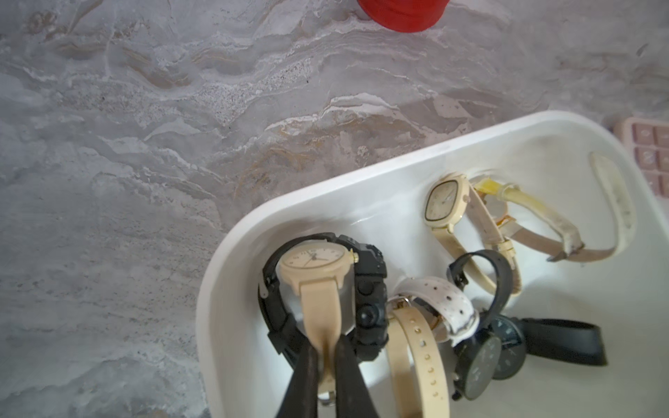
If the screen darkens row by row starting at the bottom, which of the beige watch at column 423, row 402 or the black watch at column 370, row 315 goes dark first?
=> the beige watch
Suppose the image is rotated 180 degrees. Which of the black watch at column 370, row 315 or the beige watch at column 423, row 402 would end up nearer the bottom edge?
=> the black watch
